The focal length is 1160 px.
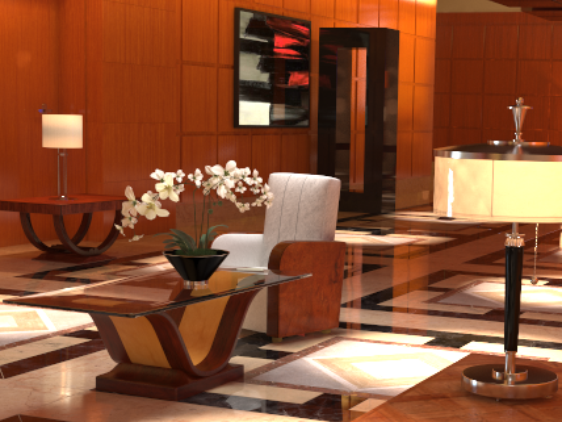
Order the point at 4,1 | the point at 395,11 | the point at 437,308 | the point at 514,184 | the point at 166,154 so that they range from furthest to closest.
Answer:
the point at 395,11, the point at 166,154, the point at 4,1, the point at 437,308, the point at 514,184

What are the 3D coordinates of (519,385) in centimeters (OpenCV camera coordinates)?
(63, 46, 301)

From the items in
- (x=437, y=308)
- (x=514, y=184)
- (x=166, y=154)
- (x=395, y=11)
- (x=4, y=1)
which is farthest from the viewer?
(x=395, y=11)

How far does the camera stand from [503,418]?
9.44 feet

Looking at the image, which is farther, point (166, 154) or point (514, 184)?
point (166, 154)

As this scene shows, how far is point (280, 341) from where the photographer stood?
6.88 m

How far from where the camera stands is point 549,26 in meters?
26.1

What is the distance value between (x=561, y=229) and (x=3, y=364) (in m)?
9.20

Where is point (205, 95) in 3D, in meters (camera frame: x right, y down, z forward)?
(-0.86, -1.34, 13.83)

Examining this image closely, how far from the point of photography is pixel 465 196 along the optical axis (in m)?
2.95

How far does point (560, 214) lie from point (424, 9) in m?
17.6

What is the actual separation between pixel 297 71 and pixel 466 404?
42.5 feet

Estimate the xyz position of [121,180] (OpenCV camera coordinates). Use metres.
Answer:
(-1.61, -0.30, 12.18)

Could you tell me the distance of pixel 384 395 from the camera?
5626 mm

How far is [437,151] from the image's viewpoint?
3044 millimetres

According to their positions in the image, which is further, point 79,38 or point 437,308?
point 79,38

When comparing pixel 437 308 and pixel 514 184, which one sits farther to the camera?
pixel 437 308

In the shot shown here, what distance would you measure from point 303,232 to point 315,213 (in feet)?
0.46

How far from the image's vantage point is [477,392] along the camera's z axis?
3.06m

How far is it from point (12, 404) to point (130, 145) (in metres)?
7.03

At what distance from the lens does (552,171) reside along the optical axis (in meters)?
2.88

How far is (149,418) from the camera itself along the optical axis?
17.0 ft

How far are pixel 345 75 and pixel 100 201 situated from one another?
21.8 feet
